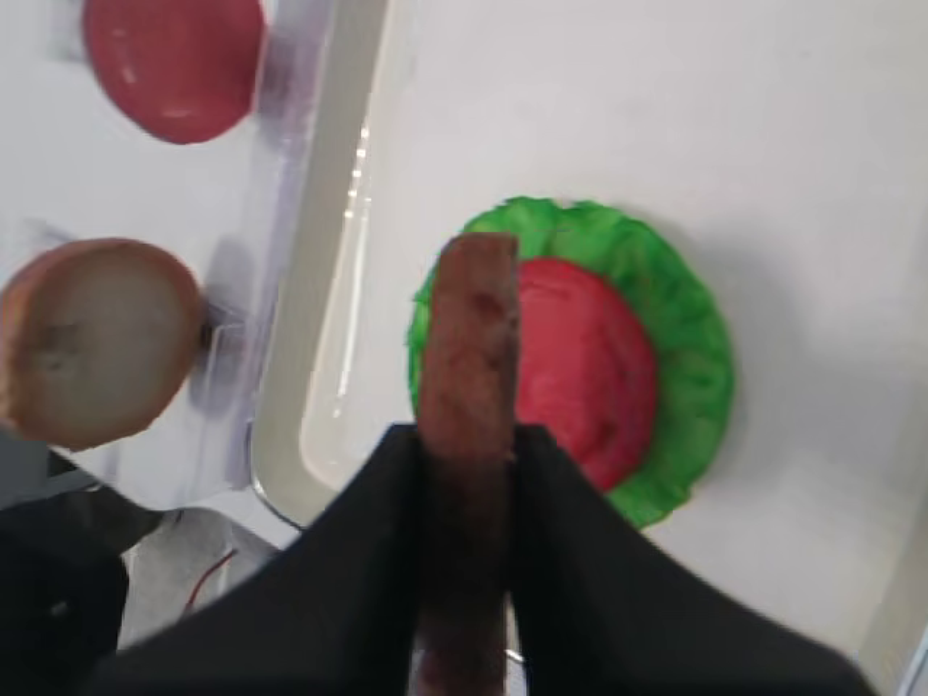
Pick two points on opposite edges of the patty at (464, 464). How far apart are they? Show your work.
Actual span ~ 1.2 cm
Endpoints: (427, 463), (510, 466)
Span in the image = sqrt((510 - 427)**2 + (466 - 463)**2) = 83 px
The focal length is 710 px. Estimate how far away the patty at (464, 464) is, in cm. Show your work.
Distance from the camera = focal length * actual span / span in the image = 710 * 1.2 / 83 = 10.3 cm
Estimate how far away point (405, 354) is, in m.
0.31
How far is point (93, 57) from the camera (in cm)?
25.2
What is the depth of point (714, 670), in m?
0.05
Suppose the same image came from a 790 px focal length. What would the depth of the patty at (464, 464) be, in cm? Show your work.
Distance from the camera = focal length * actual span / span in the image = 790 * 1.2 / 83 = 11.4 cm
